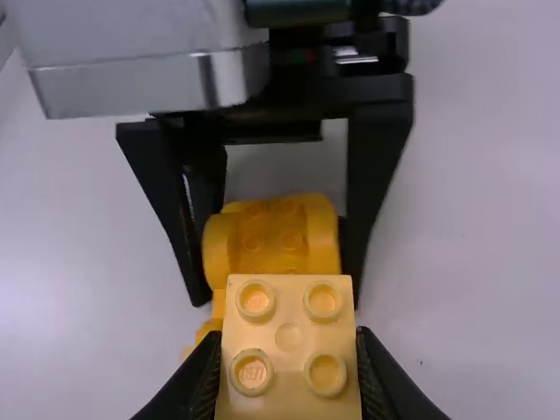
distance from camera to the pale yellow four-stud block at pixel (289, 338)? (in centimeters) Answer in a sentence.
The pale yellow four-stud block at pixel (289, 338) has a depth from the camera of 8.5 cm.
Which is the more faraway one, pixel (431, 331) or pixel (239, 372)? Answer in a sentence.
In this photo, of pixel (431, 331) and pixel (239, 372), the more distant one is pixel (431, 331).
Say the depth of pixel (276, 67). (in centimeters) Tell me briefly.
The z-distance from the camera to pixel (276, 67) is 11.8 cm.
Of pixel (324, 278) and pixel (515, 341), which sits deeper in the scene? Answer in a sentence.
Checking pixel (324, 278) against pixel (515, 341), the farther from the camera turns out to be pixel (515, 341).
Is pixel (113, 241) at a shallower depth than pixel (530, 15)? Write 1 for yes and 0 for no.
1
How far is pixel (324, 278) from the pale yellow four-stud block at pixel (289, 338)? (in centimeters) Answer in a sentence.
Taking depth into account, pixel (324, 278) and the pale yellow four-stud block at pixel (289, 338) are 1.8 cm apart.
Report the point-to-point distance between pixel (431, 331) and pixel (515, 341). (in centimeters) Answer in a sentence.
Taking depth into account, pixel (431, 331) and pixel (515, 341) are 3.3 cm apart.
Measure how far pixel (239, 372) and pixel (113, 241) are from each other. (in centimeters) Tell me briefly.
The Euclidean distance from pixel (239, 372) to pixel (113, 241) measures 14.1 cm.
